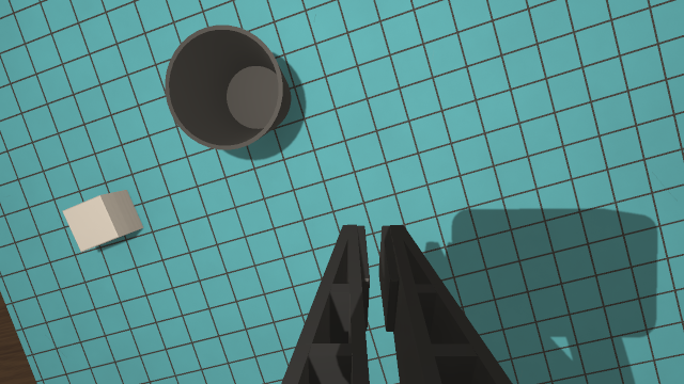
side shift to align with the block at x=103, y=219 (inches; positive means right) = -8.3
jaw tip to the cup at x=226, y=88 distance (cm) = 28.6
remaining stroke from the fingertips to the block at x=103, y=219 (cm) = 20.6
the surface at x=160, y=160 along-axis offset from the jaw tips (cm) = 25.5
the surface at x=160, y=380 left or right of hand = left
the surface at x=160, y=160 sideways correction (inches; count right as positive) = -6.8
